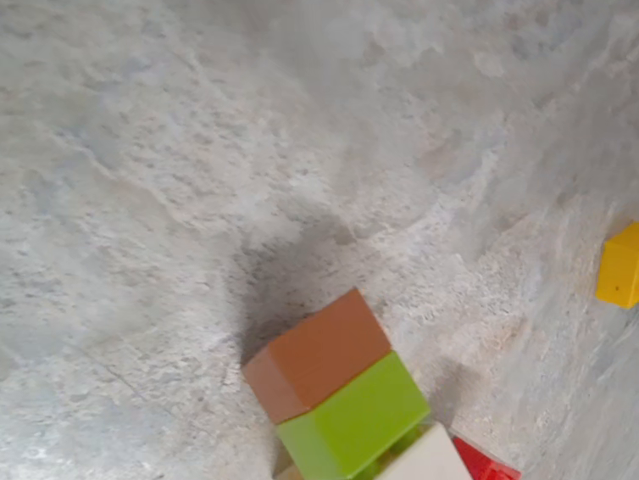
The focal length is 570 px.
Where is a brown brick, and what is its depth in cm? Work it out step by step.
Pixel: (336, 343)
Endpoints: (296, 326), (338, 390)
Span in pixels = sqrt((338 - 296)^2 + (390 - 326)^2) = 77 px
Actual span: about 1.9 cm
Distance from the camera = focal length * actual span / span in pixels = 570 * 1.9 / 77 = 14.1 cm
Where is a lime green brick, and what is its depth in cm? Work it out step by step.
Pixel: (347, 432)
Endpoints: (295, 464), (416, 386)
Span in pixels = sqrt((416 - 295)^2 + (464 - 386)^2) = 144 px
Actual span: about 3.9 cm
Distance from the camera = focal length * actual span / span in pixels = 570 * 3.9 / 144 = 15.4 cm
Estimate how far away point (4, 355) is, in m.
0.124
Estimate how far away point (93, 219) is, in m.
0.125
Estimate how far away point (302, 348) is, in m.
0.145
